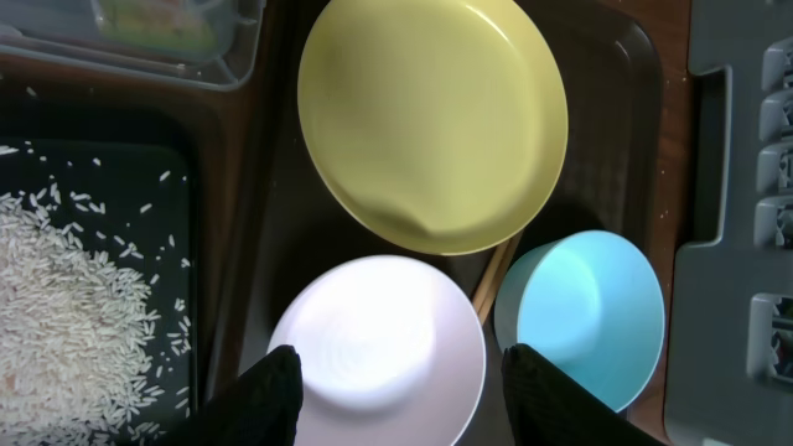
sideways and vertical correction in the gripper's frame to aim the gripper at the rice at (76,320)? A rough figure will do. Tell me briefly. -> You'd move 16 centimeters left and 6 centimeters down.
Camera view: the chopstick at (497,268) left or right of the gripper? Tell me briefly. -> The answer is right.
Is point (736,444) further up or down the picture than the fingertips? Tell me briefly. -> Point (736,444) is further down in the picture.
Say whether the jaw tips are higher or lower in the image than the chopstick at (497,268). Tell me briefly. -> In the image, the jaw tips appear lower than the chopstick at (497,268).
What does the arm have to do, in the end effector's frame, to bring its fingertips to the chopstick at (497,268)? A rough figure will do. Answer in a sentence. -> Move the gripper 7 centimeters right, 8 centimeters down and 17 centimeters forward.
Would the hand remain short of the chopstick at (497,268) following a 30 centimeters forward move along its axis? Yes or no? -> No.
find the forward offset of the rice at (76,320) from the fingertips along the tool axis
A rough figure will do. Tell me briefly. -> Around 9 centimeters forward.
